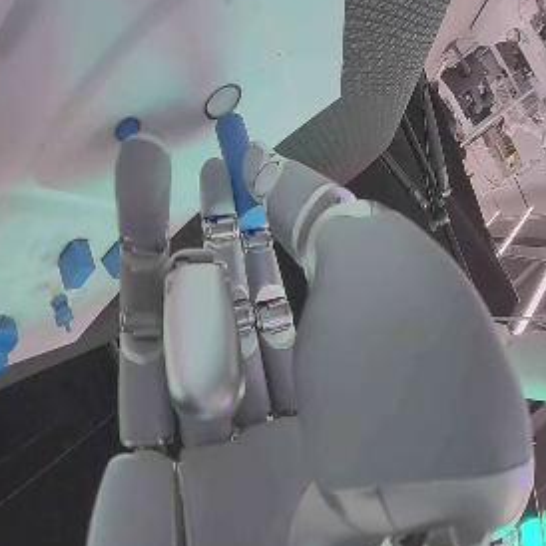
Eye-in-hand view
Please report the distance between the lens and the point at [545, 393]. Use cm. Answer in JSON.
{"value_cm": 25.1}
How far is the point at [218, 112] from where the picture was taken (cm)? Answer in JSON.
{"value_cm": 13.8}
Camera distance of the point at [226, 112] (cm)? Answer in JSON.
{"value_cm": 14.2}
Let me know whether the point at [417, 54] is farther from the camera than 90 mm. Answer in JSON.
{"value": true}
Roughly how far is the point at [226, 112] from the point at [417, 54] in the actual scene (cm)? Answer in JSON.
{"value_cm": 20.4}
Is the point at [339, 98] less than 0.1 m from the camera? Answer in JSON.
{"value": false}
